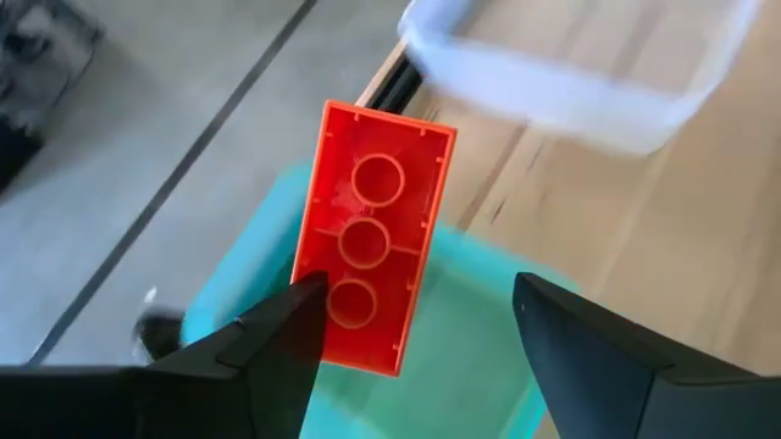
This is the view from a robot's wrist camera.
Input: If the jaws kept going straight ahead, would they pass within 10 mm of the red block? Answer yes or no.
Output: no
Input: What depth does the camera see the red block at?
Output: Estimated at 107 mm.
